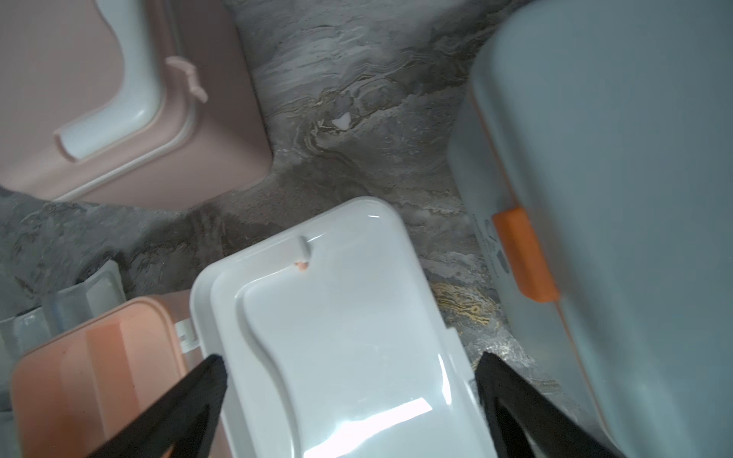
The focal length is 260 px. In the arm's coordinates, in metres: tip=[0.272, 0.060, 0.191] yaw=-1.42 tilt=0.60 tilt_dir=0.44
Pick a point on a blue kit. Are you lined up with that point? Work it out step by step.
Blue kit: pixel (615, 199)
Spot straight below the gripper: (388, 294)
Offset right in the image: about 0.105 m
Offset up in the image: about 0.063 m
Image right, in the arm's axes = (cos(yaw), sin(yaw)) = (cos(-1.42), sin(-1.42)) = (0.150, -0.989)
Image up, in the arm's axes = (-sin(yaw), cos(yaw)) = (0.989, 0.150)
Move = offset right * image right + offset up * image up = 0.105 * (0.150, -0.989) + 0.063 * (0.989, 0.150) = (0.078, -0.094) m
Target = tip + move = (0.272, 0.060) + (0.078, -0.094) = (0.350, -0.034) m
Length of the move = sqrt(0.078^2 + (-0.094)^2) = 0.122 m
Lined up (within 0.02 m)? 0.122 >= 0.02, so no
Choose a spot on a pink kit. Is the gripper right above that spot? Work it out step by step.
Pink kit: pixel (118, 99)
Spot straight below the gripper: (388, 294)
Offset right in the image: about -0.159 m
Offset up in the image: about 0.129 m
Image right, in the arm's axes = (cos(yaw), sin(yaw)) = (cos(-1.42), sin(-1.42)) = (0.150, -0.989)
Image up, in the arm's axes = (-sin(yaw), cos(yaw)) = (0.989, 0.150)
Move = offset right * image right + offset up * image up = -0.159 * (0.150, -0.989) + 0.129 * (0.989, 0.150) = (0.104, 0.177) m
Target = tip + move = (0.272, 0.060) + (0.104, 0.177) = (0.376, 0.237) m
Length of the move = sqrt(0.104^2 + 0.177^2) = 0.205 m
Lined up (within 0.02 m)? 0.205 >= 0.02, so no
